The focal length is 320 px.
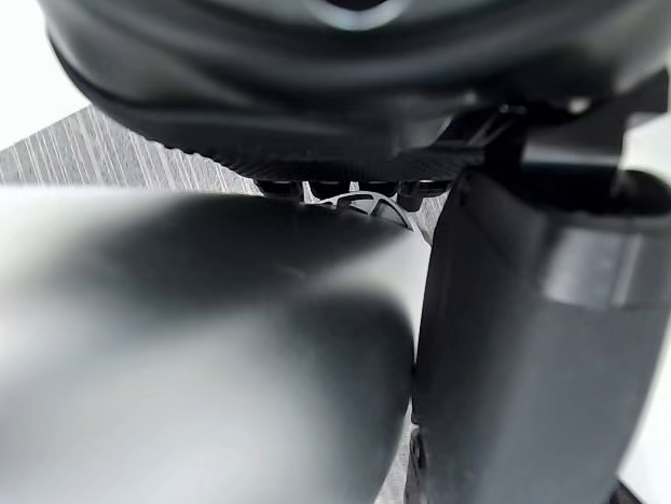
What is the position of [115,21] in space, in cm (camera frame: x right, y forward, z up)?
(-2.8, 4.2, 2.9)

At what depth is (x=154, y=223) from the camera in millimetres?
73

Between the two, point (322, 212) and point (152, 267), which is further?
point (322, 212)

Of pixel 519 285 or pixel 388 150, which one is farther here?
pixel 388 150

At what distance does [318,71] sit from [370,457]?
68mm

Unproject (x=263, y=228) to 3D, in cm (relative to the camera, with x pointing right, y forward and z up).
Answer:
(-1.8, 8.2, 0.6)

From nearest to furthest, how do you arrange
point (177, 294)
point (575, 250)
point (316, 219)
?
point (575, 250) → point (177, 294) → point (316, 219)

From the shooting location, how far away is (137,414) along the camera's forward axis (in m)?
0.04

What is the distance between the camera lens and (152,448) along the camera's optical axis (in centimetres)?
4.4

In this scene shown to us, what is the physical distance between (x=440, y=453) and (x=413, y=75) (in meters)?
0.06

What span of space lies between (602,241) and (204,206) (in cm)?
8.1

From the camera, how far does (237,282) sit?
0.07 meters

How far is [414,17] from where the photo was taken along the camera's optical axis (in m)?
0.04

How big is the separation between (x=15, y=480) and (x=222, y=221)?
5.7 centimetres

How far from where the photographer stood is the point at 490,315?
45mm

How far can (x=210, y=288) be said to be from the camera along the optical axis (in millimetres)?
62

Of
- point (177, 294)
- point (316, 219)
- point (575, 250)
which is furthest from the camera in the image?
point (316, 219)

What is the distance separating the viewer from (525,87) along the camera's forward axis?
0.04 metres

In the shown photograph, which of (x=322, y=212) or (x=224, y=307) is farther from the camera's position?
(x=322, y=212)

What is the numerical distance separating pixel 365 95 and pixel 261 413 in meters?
0.05

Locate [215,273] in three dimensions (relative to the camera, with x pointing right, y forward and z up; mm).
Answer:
(-24, 65, -4)

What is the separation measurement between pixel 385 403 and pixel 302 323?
2.6cm

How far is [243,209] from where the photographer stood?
0.09 metres
